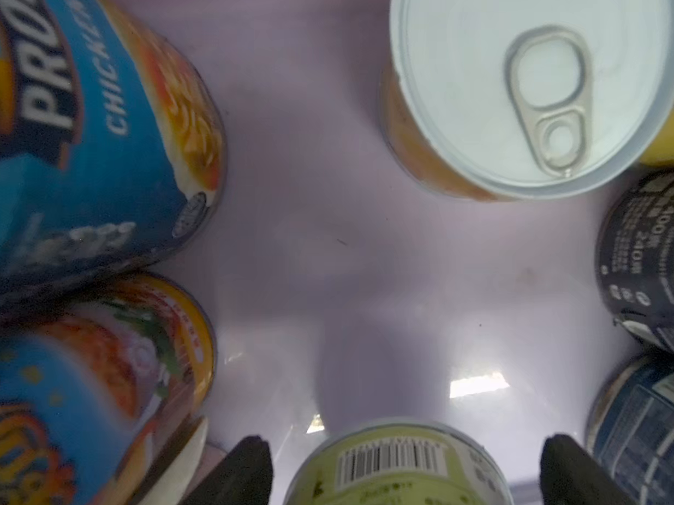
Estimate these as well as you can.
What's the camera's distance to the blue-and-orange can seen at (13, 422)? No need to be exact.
About 8 cm from the camera.
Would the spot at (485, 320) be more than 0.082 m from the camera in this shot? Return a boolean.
true
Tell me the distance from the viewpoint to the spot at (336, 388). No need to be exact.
Close to 16 cm.
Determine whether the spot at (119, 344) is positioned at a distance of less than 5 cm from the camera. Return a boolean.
false
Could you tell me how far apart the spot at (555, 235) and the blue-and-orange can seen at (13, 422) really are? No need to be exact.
About 17 cm, straight-line.
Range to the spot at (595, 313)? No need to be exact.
That's 15 cm.
